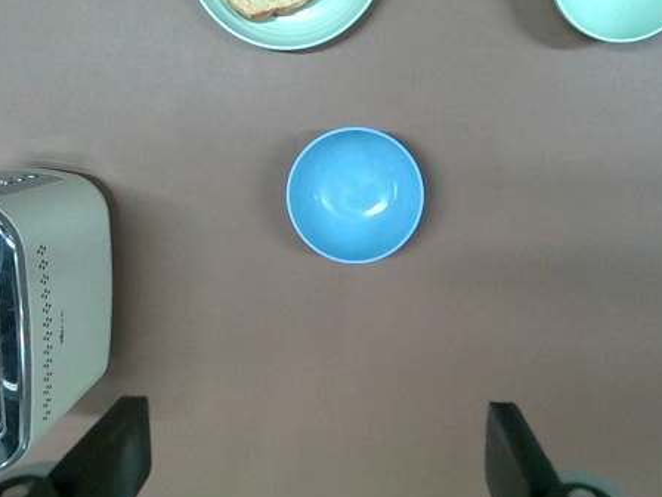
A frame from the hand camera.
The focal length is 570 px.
Q1. up or down, tool frame, gripper line to the blue bowl near (x=355, y=194), how far
A rough figure will do.
A1. Up: 5 cm.

Q2. The blue bowl near (x=355, y=194): how far in front of the fingers, along the direction the hand points? A rough figure will do.
A2. 45 cm.

Q3. Give the lateral move that would center the gripper on the blue bowl near (x=355, y=194). A rough figure will do.
A3. Right: 1 cm.

